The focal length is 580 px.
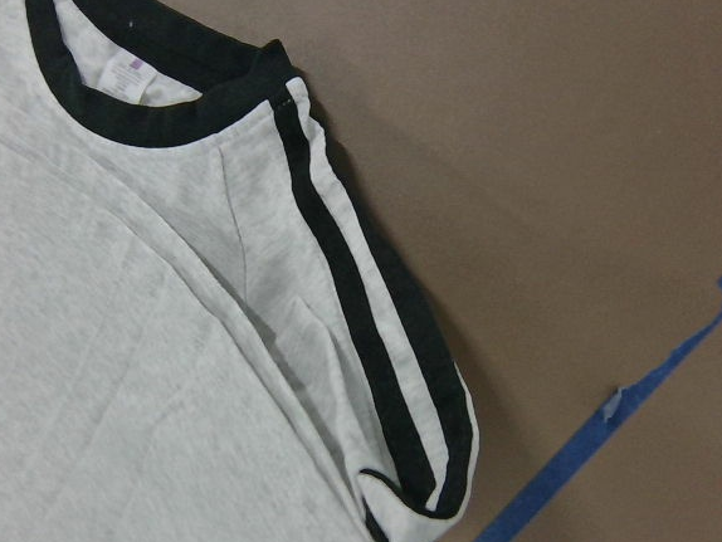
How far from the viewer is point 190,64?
0.883 feet

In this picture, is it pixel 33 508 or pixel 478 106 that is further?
pixel 33 508

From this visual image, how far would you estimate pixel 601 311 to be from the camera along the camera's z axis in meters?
0.225

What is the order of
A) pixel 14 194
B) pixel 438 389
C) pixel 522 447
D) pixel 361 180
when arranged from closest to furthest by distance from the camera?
pixel 438 389
pixel 522 447
pixel 361 180
pixel 14 194

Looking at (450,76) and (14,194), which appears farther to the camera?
(14,194)

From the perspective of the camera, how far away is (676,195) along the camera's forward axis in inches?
8.63

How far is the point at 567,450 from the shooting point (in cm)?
22.7

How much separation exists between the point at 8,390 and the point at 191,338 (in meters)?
0.121

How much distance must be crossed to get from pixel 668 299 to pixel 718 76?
0.277ft

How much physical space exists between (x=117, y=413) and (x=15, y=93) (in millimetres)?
172

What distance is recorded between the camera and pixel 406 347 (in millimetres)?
221

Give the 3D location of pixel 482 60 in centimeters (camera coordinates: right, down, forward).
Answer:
(5.0, -8.6, 24.0)

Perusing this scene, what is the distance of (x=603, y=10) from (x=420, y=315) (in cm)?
13.8

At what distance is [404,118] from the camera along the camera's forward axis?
24.8cm

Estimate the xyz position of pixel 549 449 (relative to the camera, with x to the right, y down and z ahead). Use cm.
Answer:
(7.4, 7.0, 22.9)

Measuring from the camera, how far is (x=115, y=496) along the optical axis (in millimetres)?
276

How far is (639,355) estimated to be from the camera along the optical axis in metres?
0.221

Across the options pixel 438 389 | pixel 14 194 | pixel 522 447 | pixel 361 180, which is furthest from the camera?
pixel 14 194

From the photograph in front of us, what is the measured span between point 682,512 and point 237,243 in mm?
204

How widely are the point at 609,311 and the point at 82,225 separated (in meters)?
0.240

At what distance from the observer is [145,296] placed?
0.267 meters

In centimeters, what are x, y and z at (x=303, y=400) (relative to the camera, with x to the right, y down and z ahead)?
(-2.4, 5.3, 23.9)
